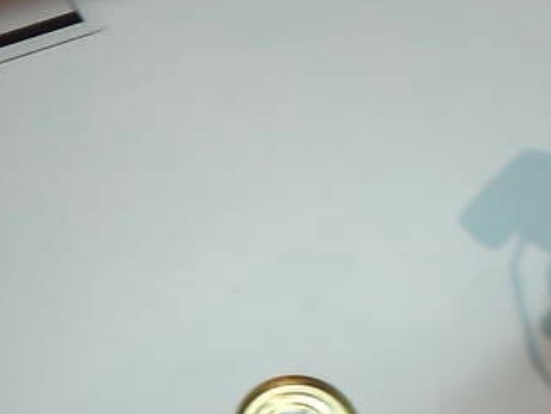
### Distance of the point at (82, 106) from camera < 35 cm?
No

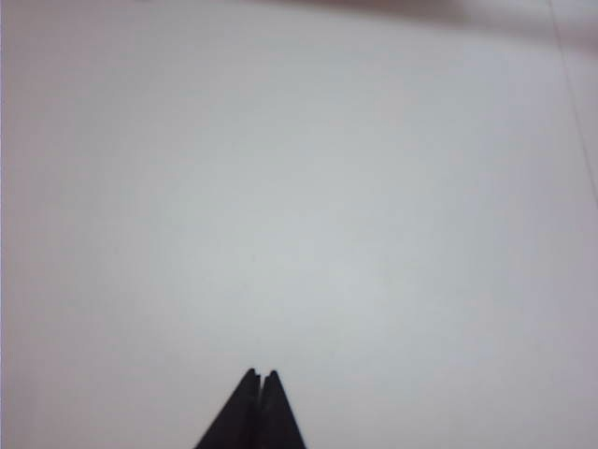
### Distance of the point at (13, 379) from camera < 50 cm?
Yes

